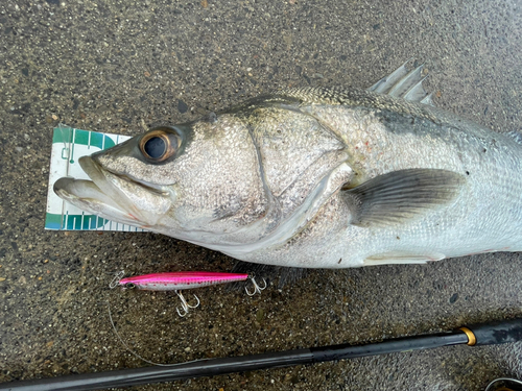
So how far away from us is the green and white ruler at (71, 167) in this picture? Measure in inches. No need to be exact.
12 inches
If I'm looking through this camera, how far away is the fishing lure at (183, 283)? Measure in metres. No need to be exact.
0.31 metres
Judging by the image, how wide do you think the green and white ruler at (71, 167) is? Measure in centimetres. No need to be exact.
8 centimetres
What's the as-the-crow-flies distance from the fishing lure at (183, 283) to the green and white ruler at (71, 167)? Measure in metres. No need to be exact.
0.13 metres
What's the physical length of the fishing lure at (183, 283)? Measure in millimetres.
130 millimetres
